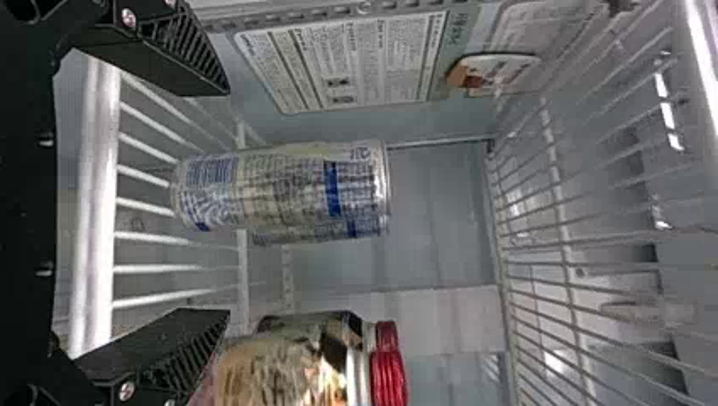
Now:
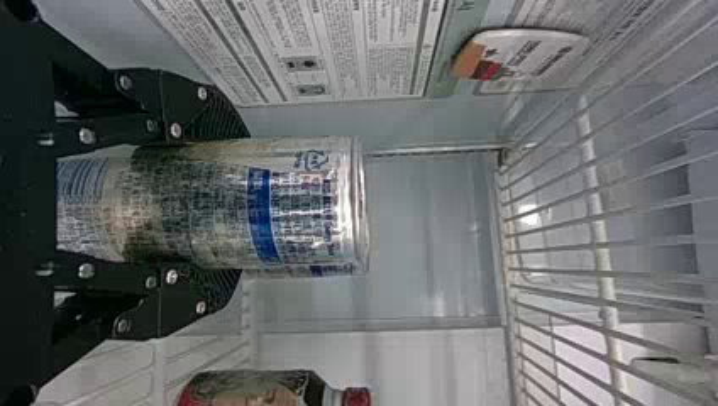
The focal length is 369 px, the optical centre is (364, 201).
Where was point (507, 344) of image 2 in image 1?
[500, 297]
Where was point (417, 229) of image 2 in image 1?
[424, 208]
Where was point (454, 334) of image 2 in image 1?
[457, 291]
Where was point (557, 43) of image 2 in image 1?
[519, 62]
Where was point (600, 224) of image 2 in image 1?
[559, 190]
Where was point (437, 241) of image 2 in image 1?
[441, 217]
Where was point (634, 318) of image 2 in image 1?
[603, 272]
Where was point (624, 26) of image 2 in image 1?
[563, 49]
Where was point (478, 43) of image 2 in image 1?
[463, 64]
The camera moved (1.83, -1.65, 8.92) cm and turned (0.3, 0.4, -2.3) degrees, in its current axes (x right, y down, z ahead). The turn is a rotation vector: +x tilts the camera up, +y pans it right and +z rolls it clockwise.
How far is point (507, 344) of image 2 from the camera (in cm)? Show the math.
Same point in image 1: (500, 297)
Lens distortion: small
With the camera's turn undone = (500, 297) rotated by (-0.3, -0.4, 2.3) degrees = (493, 304)
Parallax in y = 304 - 344 = -40 px
Pixels from centre = 304 - 201 = 103 px
Depth = (focal length * move down - pixels from centre * move ahead) / parallax = (369 * (-1.65) - 103 * 8.92) / (-40) = (-608.85 - 918.76) / (-40) = -1527.61 / (-40) = 38.2 cm
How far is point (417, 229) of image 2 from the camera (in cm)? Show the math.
Same point in image 1: (424, 208)
Lens distortion: small
With the camera's turn undone = (424, 208) rotated by (-0.3, -0.4, 2.3) degrees = (421, 212)
Parallax in y = 212 - 229 = -17 px
Pixels from centre = 212 - 201 = 11 px
Depth = (focal length * move down - pixels from centre * move ahead) / parallax = (369 * (-1.65) - 11 * 8.92) / (-17) = (-608.85 - 98.12) / (-17) = -706.97 / (-17) = 41.6 cm
